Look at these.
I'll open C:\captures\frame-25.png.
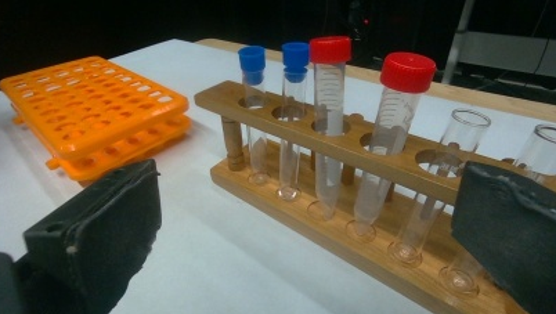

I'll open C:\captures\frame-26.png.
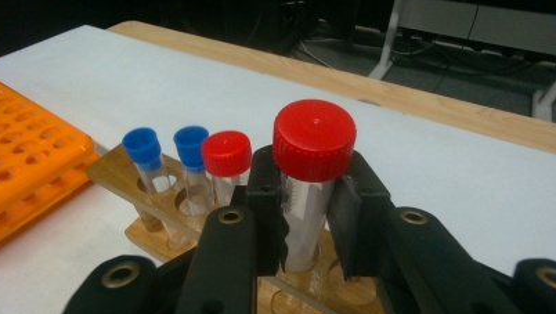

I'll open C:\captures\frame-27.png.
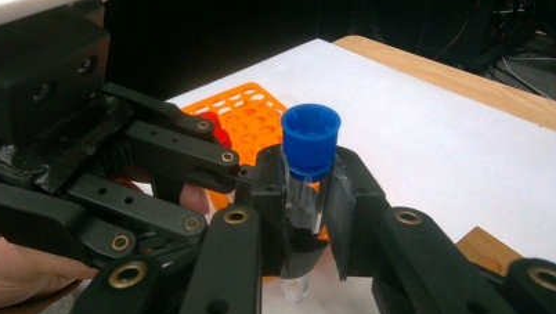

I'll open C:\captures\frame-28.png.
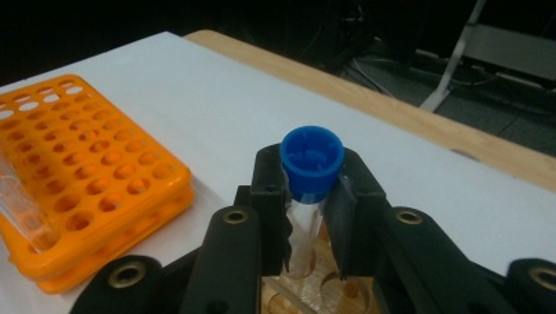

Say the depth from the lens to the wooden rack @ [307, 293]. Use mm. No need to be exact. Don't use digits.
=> one hundred forty millimetres
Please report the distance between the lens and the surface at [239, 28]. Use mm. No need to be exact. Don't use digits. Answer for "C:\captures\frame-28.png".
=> one thousand six hundred twelve millimetres
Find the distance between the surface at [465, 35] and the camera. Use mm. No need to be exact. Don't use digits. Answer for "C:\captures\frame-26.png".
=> one thousand four hundred thirty-two millimetres
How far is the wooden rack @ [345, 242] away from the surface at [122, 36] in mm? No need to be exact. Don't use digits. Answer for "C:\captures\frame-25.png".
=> one thousand two hundred eighty-nine millimetres
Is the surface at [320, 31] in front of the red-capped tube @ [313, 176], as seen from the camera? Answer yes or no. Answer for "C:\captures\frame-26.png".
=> no
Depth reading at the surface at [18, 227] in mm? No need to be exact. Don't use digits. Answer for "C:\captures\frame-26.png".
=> two hundred thirty-three millimetres
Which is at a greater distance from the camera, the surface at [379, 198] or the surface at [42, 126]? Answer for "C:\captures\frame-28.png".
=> the surface at [42, 126]
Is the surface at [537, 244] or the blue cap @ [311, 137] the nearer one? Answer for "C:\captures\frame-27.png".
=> the blue cap @ [311, 137]
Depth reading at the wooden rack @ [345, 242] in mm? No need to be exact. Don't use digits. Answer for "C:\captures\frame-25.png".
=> one hundred ninety-three millimetres
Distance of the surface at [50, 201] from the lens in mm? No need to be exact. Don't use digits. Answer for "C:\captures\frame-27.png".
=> ninety-six millimetres
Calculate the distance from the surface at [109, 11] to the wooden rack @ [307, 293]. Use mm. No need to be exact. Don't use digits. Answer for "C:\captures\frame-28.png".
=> one thousand two hundred sixty-six millimetres
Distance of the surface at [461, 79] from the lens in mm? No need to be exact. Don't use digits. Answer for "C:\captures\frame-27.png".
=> four hundred seventy millimetres
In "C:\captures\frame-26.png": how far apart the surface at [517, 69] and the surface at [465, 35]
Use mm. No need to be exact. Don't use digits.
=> five hundred twenty-nine millimetres
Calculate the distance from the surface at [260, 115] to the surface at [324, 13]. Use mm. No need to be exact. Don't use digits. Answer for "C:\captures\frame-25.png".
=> one thousand four hundred sixty-six millimetres
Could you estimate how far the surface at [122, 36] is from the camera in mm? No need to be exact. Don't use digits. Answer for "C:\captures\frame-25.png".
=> one thousand one hundred sixty-eight millimetres
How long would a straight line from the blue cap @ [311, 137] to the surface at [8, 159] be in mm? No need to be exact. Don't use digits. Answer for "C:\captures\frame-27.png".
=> one hundred four millimetres
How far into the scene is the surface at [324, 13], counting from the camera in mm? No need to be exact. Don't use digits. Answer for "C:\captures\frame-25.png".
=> one thousand four hundred sixty-five millimetres
